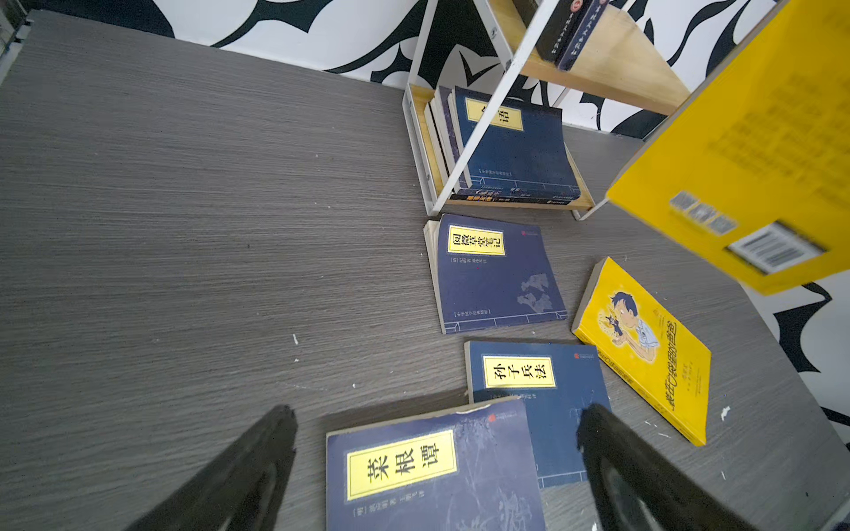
Which way, left or right, should you tell someone standing behind the camera and facing the same way to turn so the yellow cartoon book at pixel <642, 340> is straight ahead?
(1) right
(2) left
Answer:
1
Which would survive longer if the image were gradually cropped from the right: the yellow cartoon book at pixel <642, 340> or the dark blue portrait book at pixel <491, 270>?
(1) the dark blue portrait book
(2) the yellow cartoon book
Answer:
1
